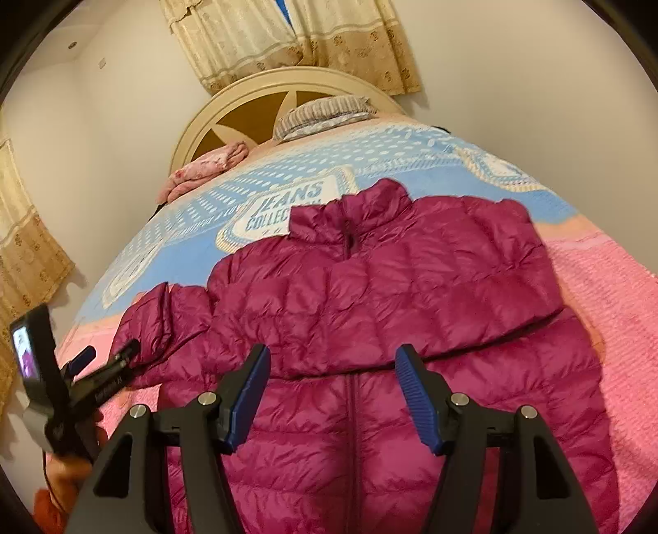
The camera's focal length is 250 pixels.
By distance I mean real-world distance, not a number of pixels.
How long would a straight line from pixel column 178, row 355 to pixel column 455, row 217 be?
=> I get 37.0 centimeters.
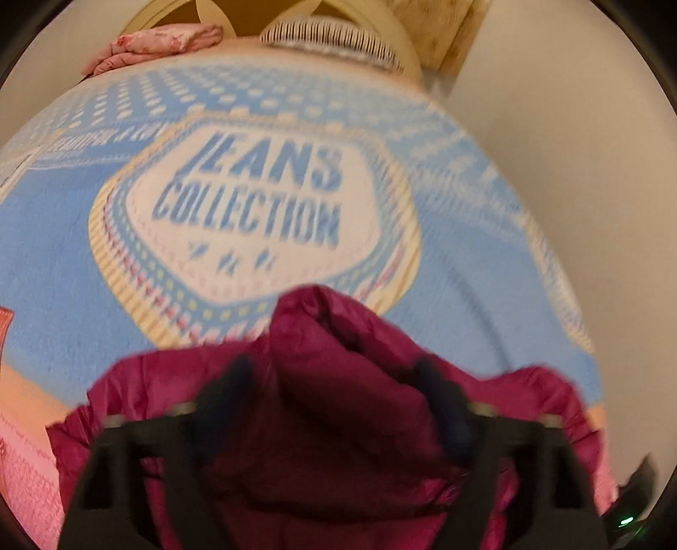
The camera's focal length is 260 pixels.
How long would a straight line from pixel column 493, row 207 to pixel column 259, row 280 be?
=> I get 37.5 centimeters.
